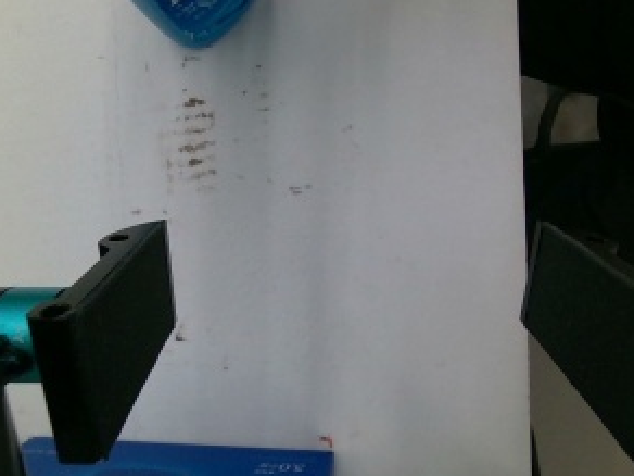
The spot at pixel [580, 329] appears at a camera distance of nine centimetres.
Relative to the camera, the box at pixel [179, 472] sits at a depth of thirty-two centimetres.
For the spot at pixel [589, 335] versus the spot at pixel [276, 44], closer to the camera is the spot at pixel [589, 335].
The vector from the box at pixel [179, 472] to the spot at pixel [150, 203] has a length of twenty centimetres.
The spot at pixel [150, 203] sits thirty-six centimetres from the camera.
